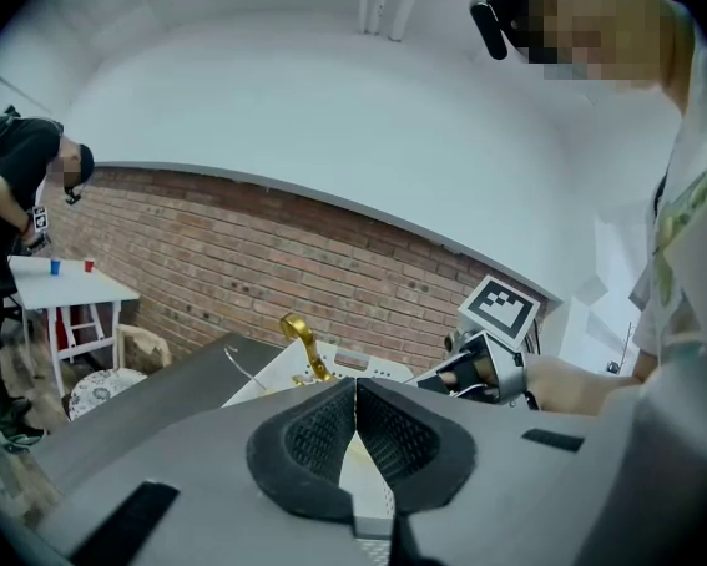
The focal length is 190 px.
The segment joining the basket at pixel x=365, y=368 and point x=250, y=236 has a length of 0.737 metres.
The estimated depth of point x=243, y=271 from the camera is 0.770 metres.
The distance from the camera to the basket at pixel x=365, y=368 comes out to 0.409 metres.
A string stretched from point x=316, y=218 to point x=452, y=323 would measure 0.847 metres.
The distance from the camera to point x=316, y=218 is 0.809 metres.
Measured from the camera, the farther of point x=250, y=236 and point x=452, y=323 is point x=452, y=323.
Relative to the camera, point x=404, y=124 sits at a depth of 0.712 metres.
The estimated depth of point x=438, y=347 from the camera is 0.891 metres.
